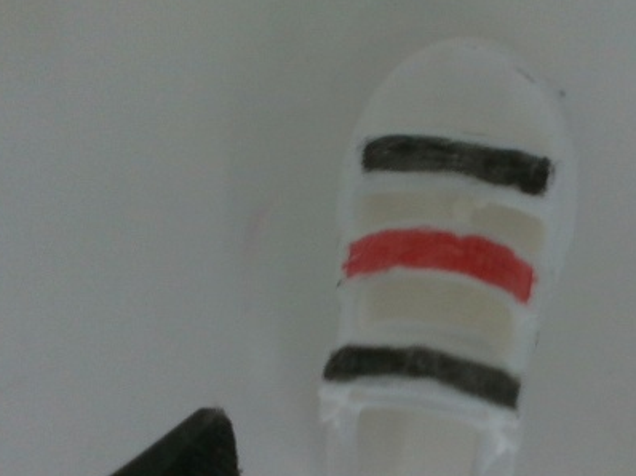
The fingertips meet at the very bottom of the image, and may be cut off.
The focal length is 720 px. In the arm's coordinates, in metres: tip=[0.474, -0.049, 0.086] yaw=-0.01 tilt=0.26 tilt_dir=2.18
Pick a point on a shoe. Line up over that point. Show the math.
Shoe: pixel (445, 273)
Spot straight below the gripper: (464, 417)
Error right in the picture ≈ -0.005 m
Error up in the picture ≈ 0.026 m
Picture right, in the arm's axes = (cos(yaw), sin(yaw)) = (cos(-0.01), sin(-0.01)) = (1.000, -0.010)
Picture up, in the arm's axes = (-sin(yaw), cos(yaw)) = (0.010, 1.000)
Move = error right × picture right + error up × picture up = -0.005 × (1.000, -0.010) + 0.026 × (0.010, 1.000) = (-0.005, 0.026) m
Goal = tip + move = (0.474, -0.049) + (-0.005, 0.026) = (0.469, -0.023) m
Length of the move = √((-0.005)² + 0.026²) = 0.026 m
Lined up before the move (within 0.02 m)? 0.026 ≥ 0.02, so no
